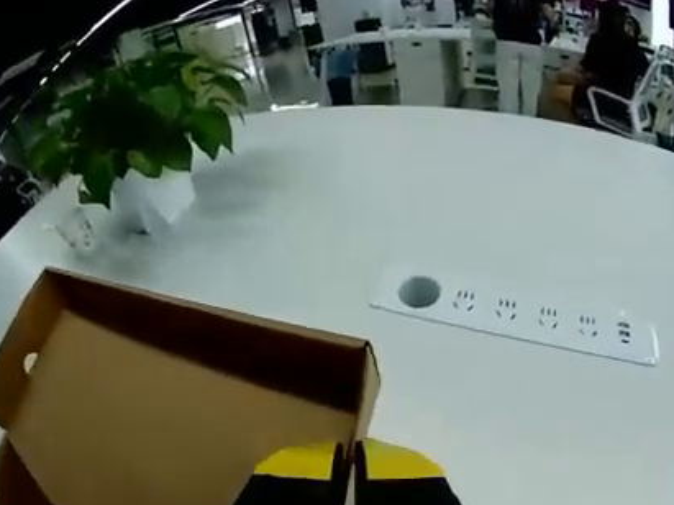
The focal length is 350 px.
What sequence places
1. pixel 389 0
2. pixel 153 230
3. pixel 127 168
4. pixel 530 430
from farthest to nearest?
pixel 389 0
pixel 153 230
pixel 127 168
pixel 530 430

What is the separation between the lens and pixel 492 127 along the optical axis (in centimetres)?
63.0

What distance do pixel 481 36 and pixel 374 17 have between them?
8.848 feet

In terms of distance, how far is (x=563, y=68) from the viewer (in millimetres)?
1907

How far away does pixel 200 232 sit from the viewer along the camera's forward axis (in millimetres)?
501

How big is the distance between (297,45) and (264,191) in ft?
18.160

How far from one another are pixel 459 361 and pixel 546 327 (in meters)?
0.092

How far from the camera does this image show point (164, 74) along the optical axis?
0.408 m

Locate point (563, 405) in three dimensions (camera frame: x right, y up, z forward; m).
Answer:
(0.176, -0.116, 0.209)

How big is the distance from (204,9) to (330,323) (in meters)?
6.442

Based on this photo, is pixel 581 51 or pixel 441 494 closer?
pixel 441 494

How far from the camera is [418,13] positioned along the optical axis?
13.347 ft

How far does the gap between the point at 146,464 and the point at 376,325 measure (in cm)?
22.4

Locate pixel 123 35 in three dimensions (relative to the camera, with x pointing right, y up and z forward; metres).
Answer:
(-3.581, 3.738, 4.177)

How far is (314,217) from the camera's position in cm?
46.7

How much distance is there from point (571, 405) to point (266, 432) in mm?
228

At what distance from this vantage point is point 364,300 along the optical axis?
0.335 meters

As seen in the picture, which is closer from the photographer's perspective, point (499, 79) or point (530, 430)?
point (530, 430)

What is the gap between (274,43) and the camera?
503.5 centimetres

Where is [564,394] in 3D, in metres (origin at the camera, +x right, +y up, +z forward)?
(0.181, -0.110, 0.216)

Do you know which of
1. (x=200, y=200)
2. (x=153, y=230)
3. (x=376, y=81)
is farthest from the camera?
(x=376, y=81)

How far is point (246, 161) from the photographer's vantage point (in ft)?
2.261

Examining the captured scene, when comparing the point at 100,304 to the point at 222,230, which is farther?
the point at 222,230
